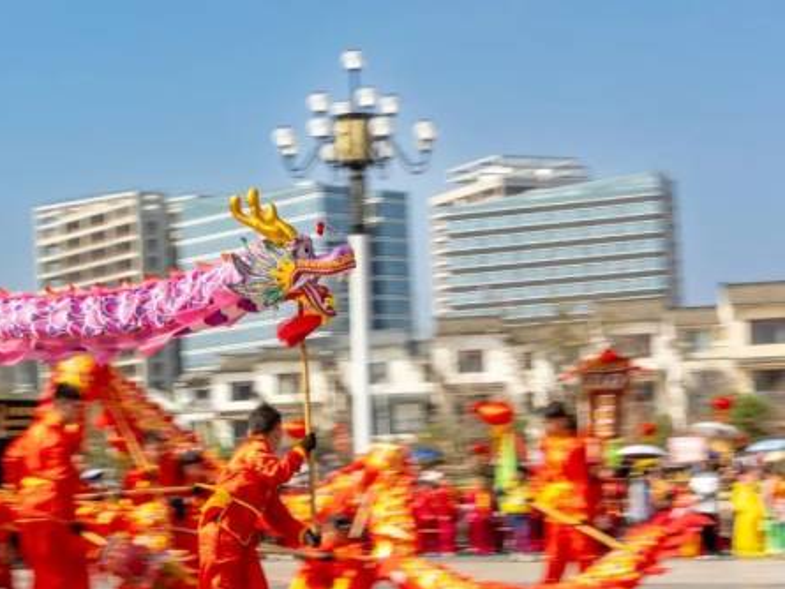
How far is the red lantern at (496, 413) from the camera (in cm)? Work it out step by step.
Endpoints: (473, 412), (515, 413)
Actual size: about 37.3 cm
Size in pixels = sqrt((515 - 473)^2 + (413 - 412)^2) = 42 px
Focal length: about 1650 px
Distance from the camera = focal length * actual size / size in pixels = 1650 * 37.3 / 42 = 1465.4 cm
